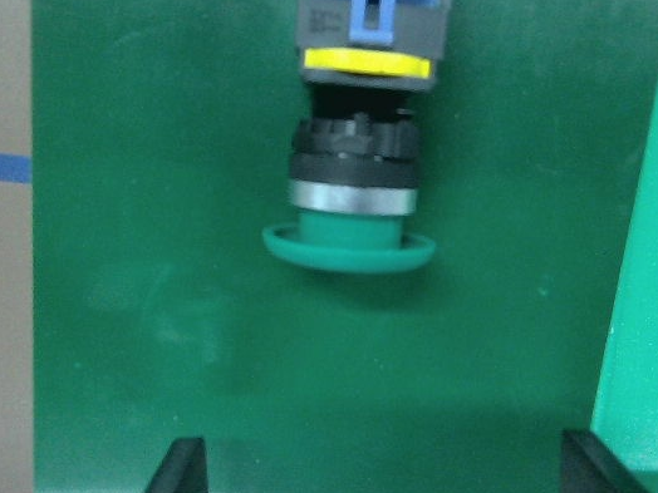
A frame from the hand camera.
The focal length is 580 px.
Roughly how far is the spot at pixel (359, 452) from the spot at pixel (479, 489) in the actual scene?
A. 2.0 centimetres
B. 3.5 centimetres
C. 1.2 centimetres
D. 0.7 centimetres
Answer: B.
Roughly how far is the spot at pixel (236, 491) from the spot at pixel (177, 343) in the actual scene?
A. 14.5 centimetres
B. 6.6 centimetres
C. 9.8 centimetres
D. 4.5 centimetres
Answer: D.
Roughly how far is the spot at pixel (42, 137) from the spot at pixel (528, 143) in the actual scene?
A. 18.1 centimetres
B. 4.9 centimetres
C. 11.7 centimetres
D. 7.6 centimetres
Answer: C.
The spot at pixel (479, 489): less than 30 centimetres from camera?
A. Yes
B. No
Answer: A.
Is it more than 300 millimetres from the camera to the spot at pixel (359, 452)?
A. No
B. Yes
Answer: A.
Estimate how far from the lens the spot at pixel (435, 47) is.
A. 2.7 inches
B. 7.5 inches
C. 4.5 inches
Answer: C.
